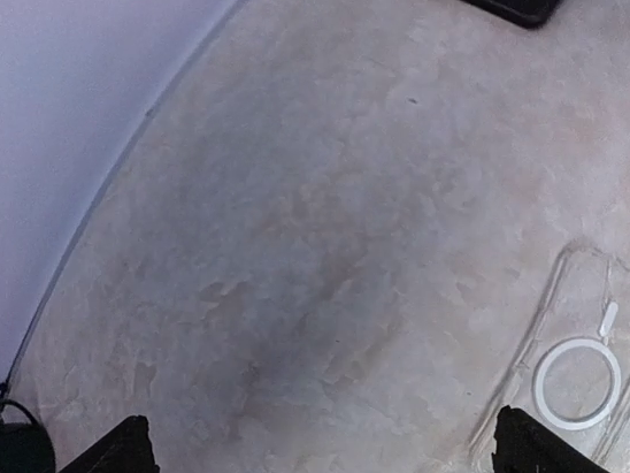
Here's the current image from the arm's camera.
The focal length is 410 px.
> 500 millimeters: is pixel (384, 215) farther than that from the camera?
no
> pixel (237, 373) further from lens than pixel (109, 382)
no
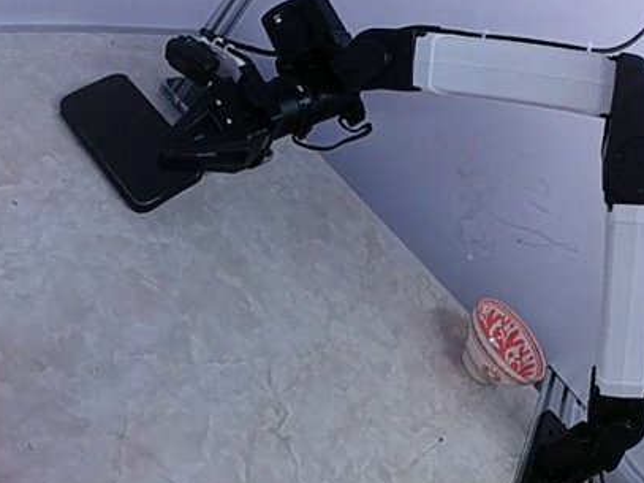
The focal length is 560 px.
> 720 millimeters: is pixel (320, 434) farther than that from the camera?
no
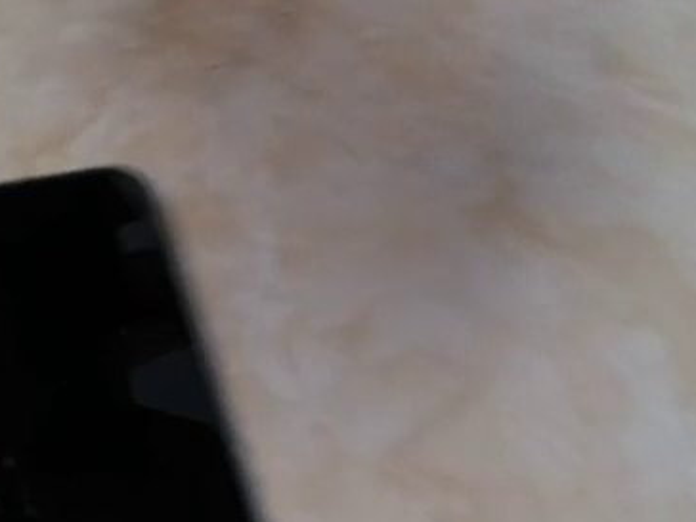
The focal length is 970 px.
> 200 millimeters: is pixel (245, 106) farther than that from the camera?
yes
